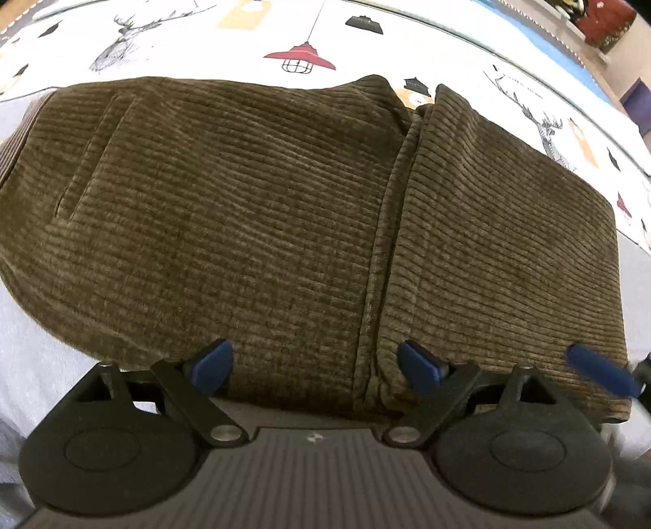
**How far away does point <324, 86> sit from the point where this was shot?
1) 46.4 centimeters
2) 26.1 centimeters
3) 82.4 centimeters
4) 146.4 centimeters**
2) 26.1 centimeters

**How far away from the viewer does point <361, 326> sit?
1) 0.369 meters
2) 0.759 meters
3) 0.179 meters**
3) 0.179 meters

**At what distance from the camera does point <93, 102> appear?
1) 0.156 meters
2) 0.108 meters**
1) 0.156 meters

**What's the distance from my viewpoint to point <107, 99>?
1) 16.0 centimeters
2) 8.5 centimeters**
1) 16.0 centimeters

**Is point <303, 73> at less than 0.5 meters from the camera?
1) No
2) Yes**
2) Yes

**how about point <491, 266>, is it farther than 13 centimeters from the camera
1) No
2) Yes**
2) Yes

